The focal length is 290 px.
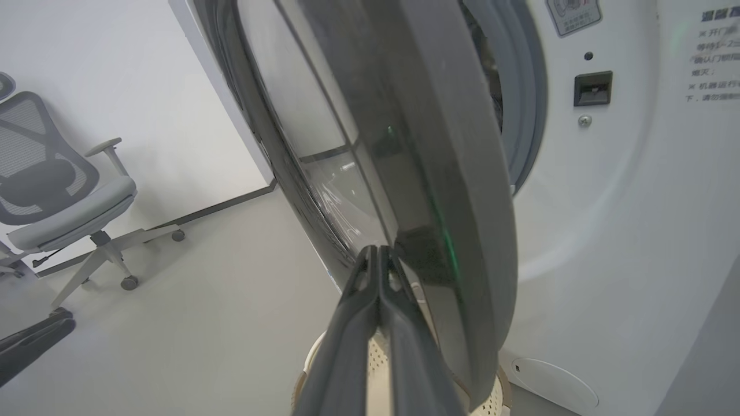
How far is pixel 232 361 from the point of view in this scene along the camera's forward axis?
0.736 m

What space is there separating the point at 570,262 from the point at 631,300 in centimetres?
5.9

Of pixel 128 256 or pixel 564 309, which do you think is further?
pixel 128 256

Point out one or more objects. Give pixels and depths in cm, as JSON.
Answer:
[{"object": "grey office chair", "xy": [51, 190], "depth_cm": 148.4}]

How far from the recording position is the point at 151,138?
1.618 meters

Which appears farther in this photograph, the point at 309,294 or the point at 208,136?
the point at 208,136

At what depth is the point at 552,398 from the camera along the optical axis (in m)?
0.421

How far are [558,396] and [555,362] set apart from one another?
0.305 feet

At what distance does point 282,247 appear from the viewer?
3.785 ft

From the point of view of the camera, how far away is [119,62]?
1400 millimetres

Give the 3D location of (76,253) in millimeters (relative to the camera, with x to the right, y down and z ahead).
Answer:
(-2206, 166, 2053)

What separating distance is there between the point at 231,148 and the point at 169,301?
38.41 inches

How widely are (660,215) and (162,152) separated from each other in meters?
2.112

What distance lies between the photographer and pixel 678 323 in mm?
229

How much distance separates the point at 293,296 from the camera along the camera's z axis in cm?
86.1

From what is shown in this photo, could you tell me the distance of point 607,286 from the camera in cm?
25.1

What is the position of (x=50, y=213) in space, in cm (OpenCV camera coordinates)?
(-175.7, -9.8, 148.0)
